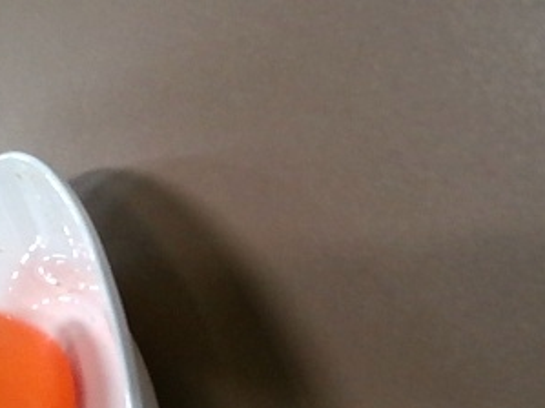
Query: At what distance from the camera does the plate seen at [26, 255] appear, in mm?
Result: The plate seen at [26, 255] sits about 230 mm away.
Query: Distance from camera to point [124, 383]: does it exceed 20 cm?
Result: Nope
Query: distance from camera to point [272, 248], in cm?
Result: Estimated at 16.7 cm.
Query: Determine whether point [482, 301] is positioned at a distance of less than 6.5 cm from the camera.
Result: Nope
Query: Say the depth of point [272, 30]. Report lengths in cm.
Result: Roughly 16.5 cm.
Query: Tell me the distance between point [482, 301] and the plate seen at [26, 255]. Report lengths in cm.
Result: Just about 15.8 cm.
